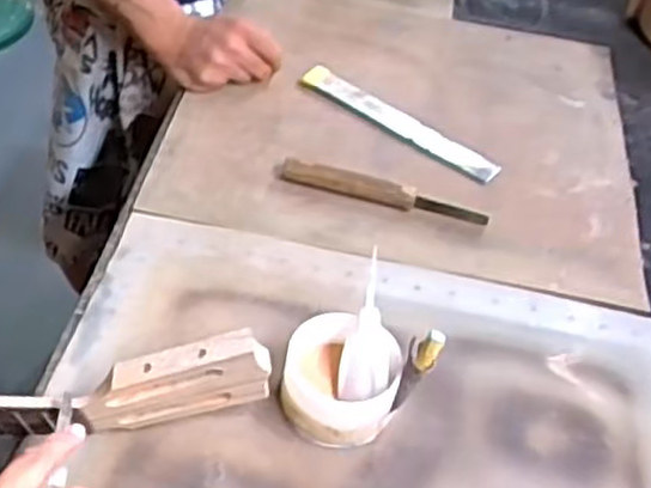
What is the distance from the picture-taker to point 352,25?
0.99m

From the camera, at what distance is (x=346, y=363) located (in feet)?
2.10

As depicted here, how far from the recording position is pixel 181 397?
23.02 inches

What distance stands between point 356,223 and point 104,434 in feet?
0.97

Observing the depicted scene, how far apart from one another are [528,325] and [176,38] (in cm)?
44.7

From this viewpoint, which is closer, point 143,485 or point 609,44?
point 143,485

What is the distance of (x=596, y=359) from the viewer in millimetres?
712

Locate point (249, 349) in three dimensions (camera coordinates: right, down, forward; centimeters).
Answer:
(-4.9, 6.9, 56.4)

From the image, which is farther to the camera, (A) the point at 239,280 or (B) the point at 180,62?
(B) the point at 180,62

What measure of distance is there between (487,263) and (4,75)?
152.1cm

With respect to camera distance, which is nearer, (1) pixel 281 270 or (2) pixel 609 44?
(1) pixel 281 270

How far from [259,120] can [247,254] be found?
0.18 meters

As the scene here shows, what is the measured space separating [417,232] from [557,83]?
30.2cm

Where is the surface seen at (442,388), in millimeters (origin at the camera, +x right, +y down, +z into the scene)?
(89, 110, 663)

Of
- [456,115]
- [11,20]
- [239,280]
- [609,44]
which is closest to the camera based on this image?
[239,280]

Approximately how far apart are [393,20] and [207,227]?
0.39 meters

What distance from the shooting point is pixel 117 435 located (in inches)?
23.86

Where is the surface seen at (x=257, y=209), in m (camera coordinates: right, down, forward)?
(-0.061, -0.031, 0.782)

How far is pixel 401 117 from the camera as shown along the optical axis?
0.89 meters

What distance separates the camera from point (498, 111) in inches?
36.25

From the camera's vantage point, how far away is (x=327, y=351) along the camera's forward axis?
25.66 inches

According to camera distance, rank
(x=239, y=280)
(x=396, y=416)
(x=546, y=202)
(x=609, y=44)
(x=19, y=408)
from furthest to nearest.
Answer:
(x=609, y=44) > (x=546, y=202) > (x=239, y=280) > (x=396, y=416) > (x=19, y=408)

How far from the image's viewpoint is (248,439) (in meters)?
0.62
